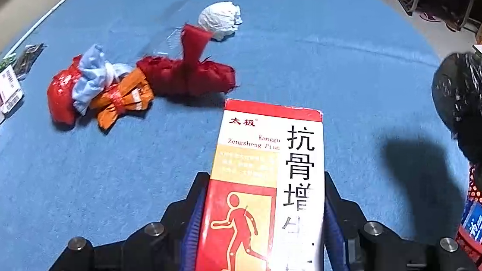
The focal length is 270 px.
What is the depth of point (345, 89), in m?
0.293
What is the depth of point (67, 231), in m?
0.167
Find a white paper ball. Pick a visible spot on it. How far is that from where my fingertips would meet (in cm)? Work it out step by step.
Where the fingertips would meet: at (258, 180), depth ~ 13.1 cm
White paper ball: at (220, 20), depth ~ 33.7 cm
Ahead = object depth - fingertip depth = 33.7 - 13.1 = 20.6 cm
Right of the fingertips ~ -5.1 cm
Down from the fingertips ~ -15.6 cm
Total distance = sqrt(ahead**2 + right**2 + down**2) = sqrt(20.6**2 + (-5.1)**2 + (-15.6)**2) = 26.3 cm
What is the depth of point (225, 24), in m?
0.340
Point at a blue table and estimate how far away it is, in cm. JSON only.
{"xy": [304, 57], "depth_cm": 33.4}
